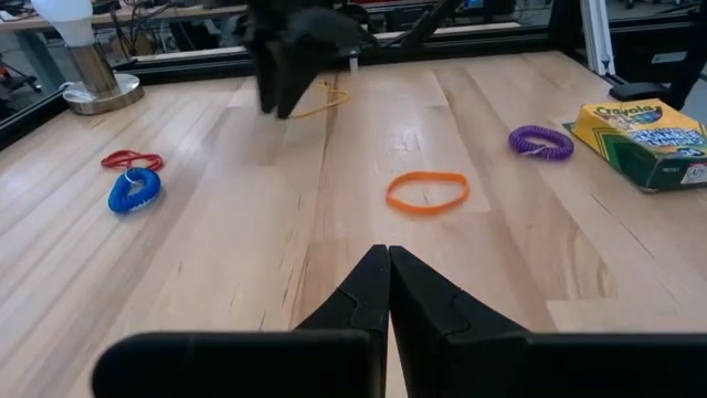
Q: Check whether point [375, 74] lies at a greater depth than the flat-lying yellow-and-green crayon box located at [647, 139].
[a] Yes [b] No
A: [a]
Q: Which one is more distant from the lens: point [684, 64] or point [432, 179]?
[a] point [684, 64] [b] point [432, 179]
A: [a]
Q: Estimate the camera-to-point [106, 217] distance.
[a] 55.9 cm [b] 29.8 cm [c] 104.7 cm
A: [b]
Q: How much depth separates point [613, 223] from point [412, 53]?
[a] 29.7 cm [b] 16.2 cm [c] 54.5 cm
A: [a]
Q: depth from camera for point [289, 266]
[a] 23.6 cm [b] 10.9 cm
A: [a]
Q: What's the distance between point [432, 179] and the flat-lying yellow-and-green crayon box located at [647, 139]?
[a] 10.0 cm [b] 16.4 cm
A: [b]
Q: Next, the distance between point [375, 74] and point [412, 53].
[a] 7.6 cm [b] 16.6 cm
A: [a]
